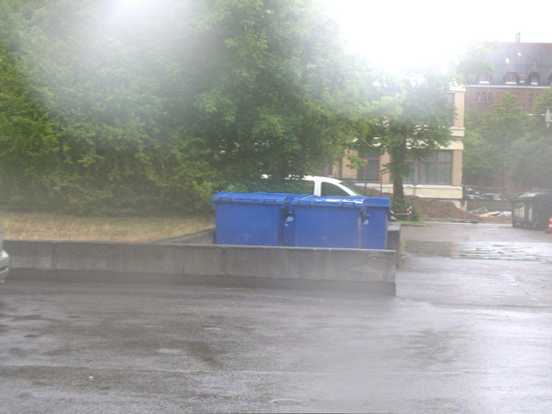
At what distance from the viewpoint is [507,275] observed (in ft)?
70.4

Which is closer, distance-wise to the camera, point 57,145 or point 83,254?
point 83,254

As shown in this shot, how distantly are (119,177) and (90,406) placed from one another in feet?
51.7

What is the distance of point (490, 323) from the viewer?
13268 mm

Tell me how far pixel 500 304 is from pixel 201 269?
3929 mm

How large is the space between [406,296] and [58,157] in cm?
1044

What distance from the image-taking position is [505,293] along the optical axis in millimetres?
17502

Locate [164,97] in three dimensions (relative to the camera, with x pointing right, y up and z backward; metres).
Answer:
(-2.21, 2.16, -23.58)

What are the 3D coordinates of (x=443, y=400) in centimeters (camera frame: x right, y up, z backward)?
(124, -142, -875)

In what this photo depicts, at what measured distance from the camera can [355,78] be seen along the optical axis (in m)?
25.6

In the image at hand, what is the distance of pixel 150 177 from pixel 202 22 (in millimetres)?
3453

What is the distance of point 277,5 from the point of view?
23960mm

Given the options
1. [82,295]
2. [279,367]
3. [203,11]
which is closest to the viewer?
[279,367]

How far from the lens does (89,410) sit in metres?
8.06

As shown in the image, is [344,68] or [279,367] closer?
[279,367]

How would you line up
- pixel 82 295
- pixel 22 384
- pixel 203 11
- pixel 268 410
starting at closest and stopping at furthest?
pixel 268 410
pixel 22 384
pixel 82 295
pixel 203 11

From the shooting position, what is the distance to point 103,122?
2340 centimetres

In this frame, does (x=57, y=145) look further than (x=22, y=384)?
Yes

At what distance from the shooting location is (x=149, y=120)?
22736 mm

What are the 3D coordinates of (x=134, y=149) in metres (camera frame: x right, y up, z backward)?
(-2.78, 1.12, -23.29)

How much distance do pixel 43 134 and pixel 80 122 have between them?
1.09 meters

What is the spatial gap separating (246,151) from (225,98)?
341cm

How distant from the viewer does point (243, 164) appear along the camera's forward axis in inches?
1074
